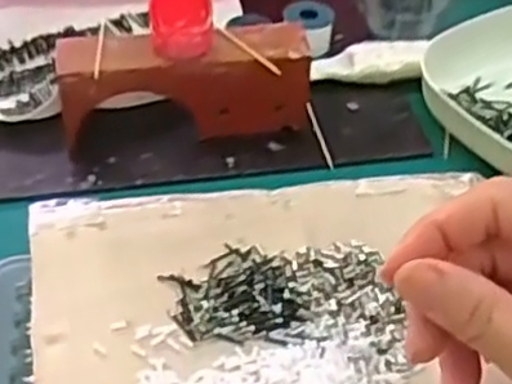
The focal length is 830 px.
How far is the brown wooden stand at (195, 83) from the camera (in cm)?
45.2
